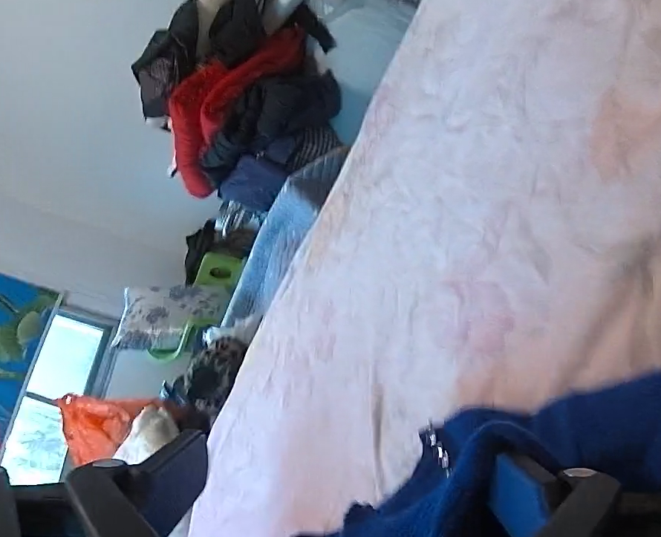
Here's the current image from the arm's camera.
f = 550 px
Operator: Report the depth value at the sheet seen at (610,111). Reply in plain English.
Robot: The sheet seen at (610,111) sits 0.20 m from the camera.
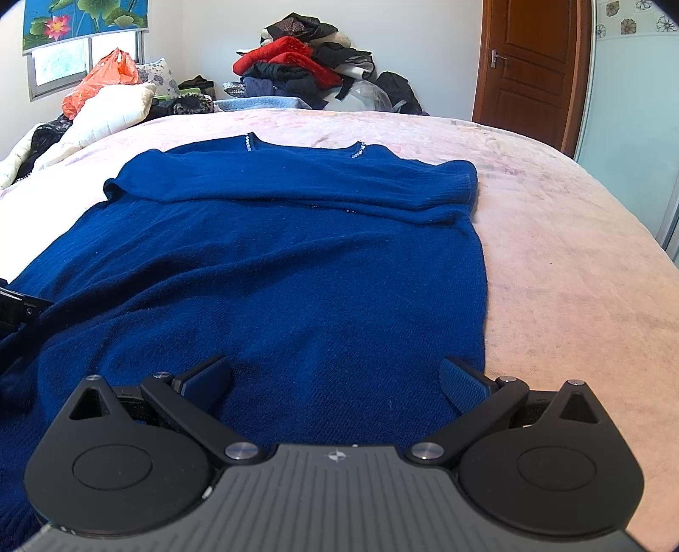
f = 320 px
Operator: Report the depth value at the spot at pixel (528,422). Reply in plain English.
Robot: The spot at pixel (528,422) sits 0.08 m from the camera.
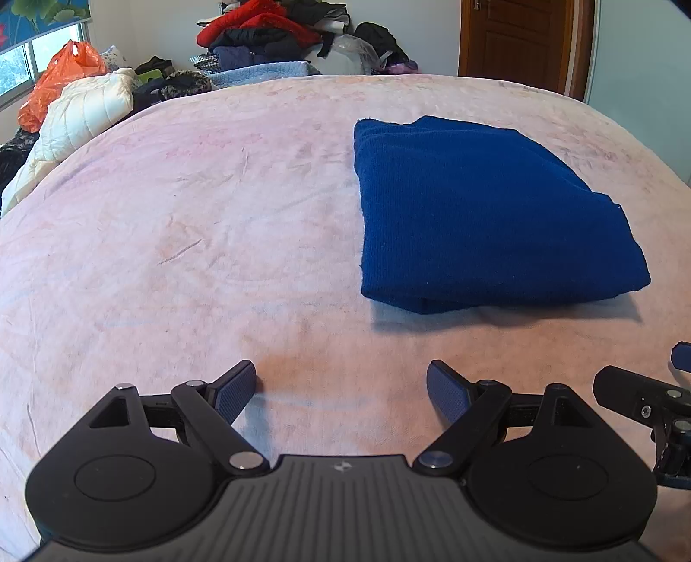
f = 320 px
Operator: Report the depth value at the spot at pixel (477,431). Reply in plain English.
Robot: The spot at pixel (477,431) sits 0.07 m from the camera.
